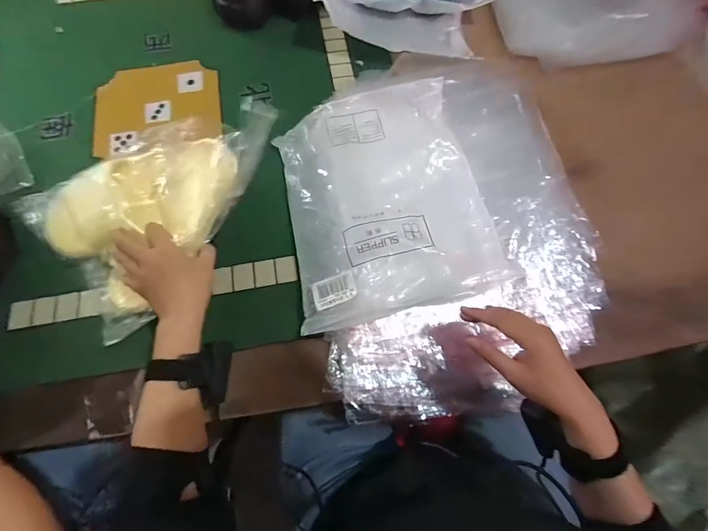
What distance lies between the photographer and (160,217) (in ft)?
1.60

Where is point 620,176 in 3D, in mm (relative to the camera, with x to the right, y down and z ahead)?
(626, -209, 861)

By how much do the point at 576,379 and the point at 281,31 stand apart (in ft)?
2.35

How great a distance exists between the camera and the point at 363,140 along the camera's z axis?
1.734ft

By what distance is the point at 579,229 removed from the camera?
1.625ft

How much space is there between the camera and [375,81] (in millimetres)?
627

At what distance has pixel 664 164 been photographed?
72.4 cm

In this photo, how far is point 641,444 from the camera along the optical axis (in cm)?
57.6

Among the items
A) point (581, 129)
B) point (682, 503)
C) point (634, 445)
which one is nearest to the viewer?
point (682, 503)

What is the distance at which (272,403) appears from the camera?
1.509 feet

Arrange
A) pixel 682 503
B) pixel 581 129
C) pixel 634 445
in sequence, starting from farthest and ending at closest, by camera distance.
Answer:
pixel 581 129 > pixel 634 445 > pixel 682 503

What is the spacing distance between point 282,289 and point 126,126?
401mm

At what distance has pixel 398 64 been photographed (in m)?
0.62

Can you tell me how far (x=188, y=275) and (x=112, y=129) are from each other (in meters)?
0.37

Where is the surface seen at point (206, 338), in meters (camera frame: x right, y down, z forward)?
(-0.193, 0.095, 0.480)

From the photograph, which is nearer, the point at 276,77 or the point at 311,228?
the point at 311,228

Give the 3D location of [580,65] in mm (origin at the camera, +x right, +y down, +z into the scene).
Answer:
(493, -435, 797)

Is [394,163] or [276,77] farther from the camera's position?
[276,77]

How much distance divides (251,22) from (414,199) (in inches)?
18.69

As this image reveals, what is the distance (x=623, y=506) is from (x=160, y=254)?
1.820ft

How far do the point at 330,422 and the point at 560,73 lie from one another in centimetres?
92.0

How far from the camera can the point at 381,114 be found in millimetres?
535
